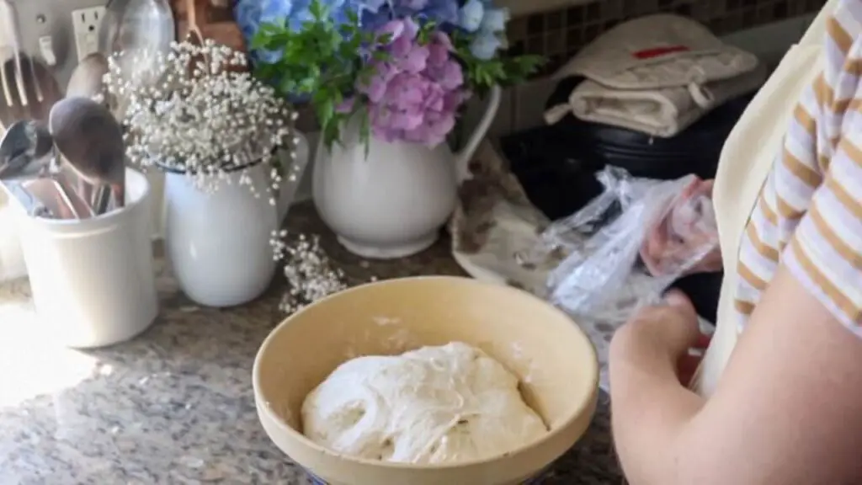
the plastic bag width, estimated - 0.18m
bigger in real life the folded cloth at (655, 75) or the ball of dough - the folded cloth
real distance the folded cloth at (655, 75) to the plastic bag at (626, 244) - 0.23m
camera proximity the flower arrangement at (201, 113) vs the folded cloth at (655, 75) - the flower arrangement
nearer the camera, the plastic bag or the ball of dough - the ball of dough
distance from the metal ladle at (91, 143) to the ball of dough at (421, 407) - 0.38m
